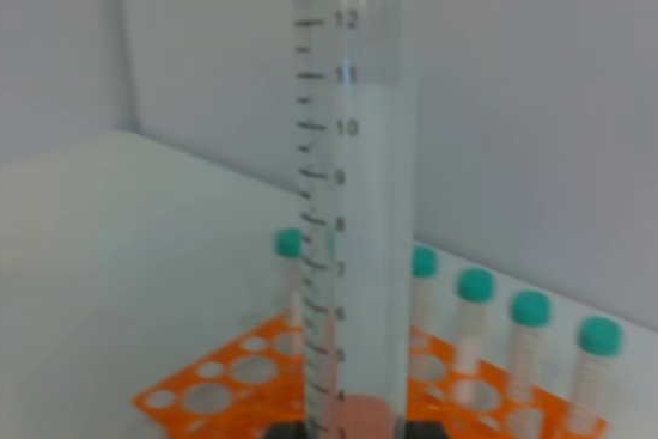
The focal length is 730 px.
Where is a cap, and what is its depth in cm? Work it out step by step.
Position in the image: (531, 305)
Endpoints: (511, 309), (550, 309)
Size in pixels = 550 - 511 = 39 px
Actual size ≈ 2.3 cm
Distance = focal length * actual size / size in pixels = 730 * 2.3 / 39 = 43.1 cm
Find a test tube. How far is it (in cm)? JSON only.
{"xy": [599, 335], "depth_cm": 41.4}
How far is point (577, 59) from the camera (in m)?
0.57
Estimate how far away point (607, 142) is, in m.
0.58
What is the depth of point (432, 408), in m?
0.49
